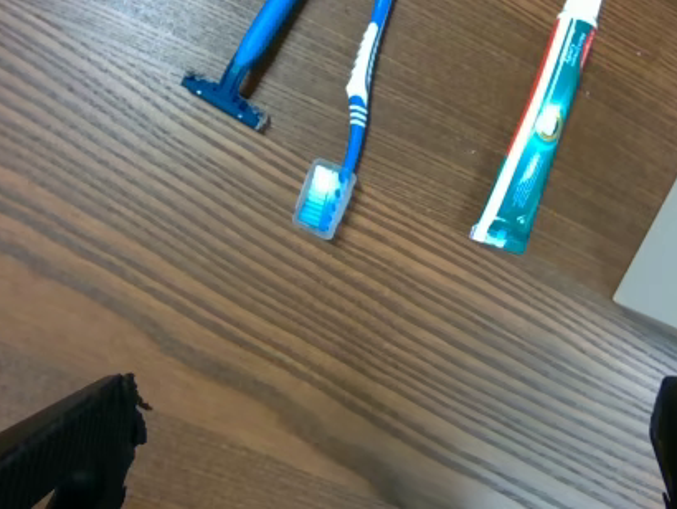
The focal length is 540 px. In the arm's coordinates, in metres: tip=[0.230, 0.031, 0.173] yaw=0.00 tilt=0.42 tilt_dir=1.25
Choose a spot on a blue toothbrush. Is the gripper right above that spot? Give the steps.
Blue toothbrush: at (329, 180)
Where the gripper would land: (347, 257)
Offset right in the picture: about -0.010 m
Offset up in the picture: about 0.040 m
Picture right, in the arm's axes = (cos(yaw), sin(yaw)) = (cos(0.00), sin(0.00)) = (1.000, 0.000)
Picture up, in the arm's axes = (-sin(yaw), cos(yaw)) = (0.000, 1.000)
Move = offset right * picture right + offset up * picture up = -0.010 * (1.000, 0.000) + 0.040 * (0.000, 1.000) = (-0.010, 0.040) m
Target = tip + move = (0.230, 0.031) + (-0.010, 0.040) = (0.220, 0.071) m
Length of the move = sqrt((-0.010)^2 + 0.040^2) = 0.041 m
Lined up (within 0.02 m)? 0.041 >= 0.02, so no
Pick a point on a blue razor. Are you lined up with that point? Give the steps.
Blue razor: at (220, 93)
Where the gripper would land: (347, 257)
Offset right in the picture: about -0.062 m
Offset up in the picture: about 0.081 m
Picture right, in the arm's axes = (cos(yaw), sin(yaw)) = (cos(0.00), sin(0.00)) = (1.000, 0.000)
Picture up, in the arm's axes = (-sin(yaw), cos(yaw)) = (0.000, 1.000)
Move = offset right * picture right + offset up * picture up = -0.062 * (1.000, 0.000) + 0.081 * (0.000, 1.000) = (-0.062, 0.081) m
Target = tip + move = (0.230, 0.031) + (-0.062, 0.081) = (0.168, 0.112) m
Length of the move = sqrt((-0.062)^2 + 0.081^2) = 0.102 m
Lined up (within 0.02 m)? 0.102 >= 0.02, so no
